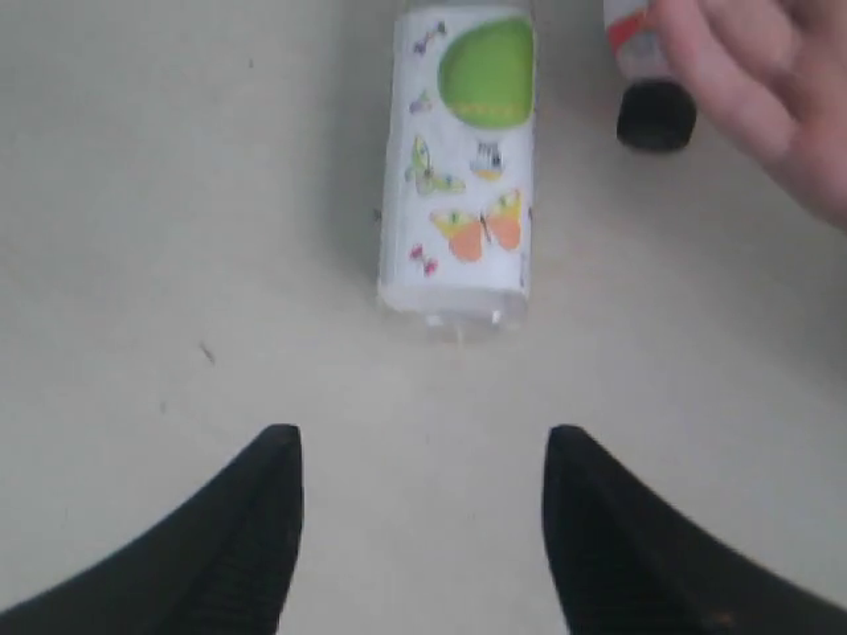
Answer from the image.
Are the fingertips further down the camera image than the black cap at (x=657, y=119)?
yes
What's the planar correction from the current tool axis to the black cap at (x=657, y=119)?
right by 0.095m, up by 0.046m
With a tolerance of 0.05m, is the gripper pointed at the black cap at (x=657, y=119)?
no
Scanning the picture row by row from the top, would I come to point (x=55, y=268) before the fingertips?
yes
